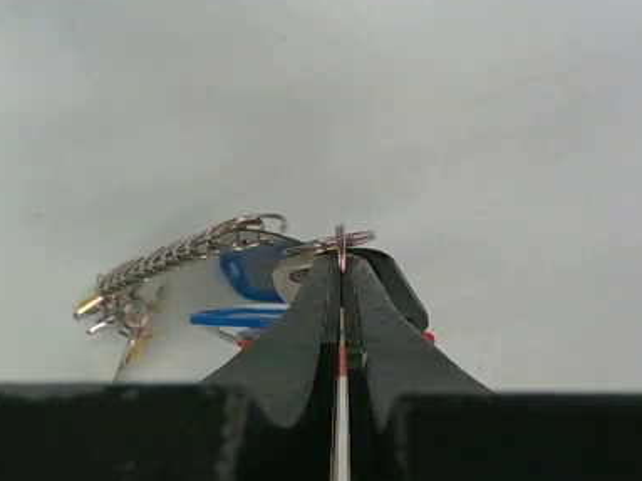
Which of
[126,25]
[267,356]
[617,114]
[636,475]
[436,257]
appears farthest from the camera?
[617,114]

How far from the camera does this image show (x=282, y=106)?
17.35 inches

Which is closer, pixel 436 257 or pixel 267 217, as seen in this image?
pixel 267 217

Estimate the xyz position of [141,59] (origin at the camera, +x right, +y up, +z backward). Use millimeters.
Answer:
(-113, 115, -412)

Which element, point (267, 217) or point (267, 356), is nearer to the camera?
point (267, 356)

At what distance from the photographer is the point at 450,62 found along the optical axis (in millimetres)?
509

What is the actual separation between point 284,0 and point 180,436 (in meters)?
0.469

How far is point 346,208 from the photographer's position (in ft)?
1.442

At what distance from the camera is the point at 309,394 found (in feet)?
0.251

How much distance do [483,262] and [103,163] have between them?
264 mm

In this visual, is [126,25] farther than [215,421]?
Yes

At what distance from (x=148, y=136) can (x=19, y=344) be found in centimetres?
13.8

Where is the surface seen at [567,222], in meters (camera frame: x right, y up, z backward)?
(0.194, 0.015, -0.508)

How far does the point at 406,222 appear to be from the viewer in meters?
0.454

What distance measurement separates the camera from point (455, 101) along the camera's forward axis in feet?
1.643

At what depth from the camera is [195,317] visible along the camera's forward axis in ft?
1.246

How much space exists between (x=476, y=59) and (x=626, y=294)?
22.2 cm

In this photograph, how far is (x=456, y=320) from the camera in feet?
1.464

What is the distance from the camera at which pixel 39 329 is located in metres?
0.351

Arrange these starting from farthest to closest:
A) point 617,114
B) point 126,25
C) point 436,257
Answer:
point 617,114 > point 436,257 > point 126,25

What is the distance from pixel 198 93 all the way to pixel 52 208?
11.6 centimetres

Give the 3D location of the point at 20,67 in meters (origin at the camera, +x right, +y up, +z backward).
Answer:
(-0.176, 0.101, -0.383)

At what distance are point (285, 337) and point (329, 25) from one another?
1.362 ft
